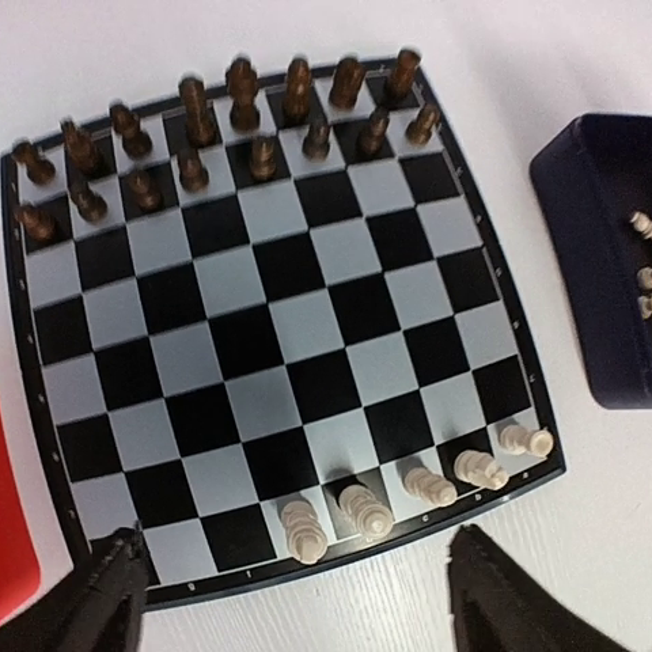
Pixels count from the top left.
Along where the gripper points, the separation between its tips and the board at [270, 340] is 0.143 m.
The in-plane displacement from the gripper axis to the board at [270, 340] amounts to 0.014 m to the left and 0.021 m down.
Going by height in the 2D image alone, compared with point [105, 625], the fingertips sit higher.
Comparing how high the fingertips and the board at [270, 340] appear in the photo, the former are lower.
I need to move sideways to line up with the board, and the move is 0.014 m to the left.
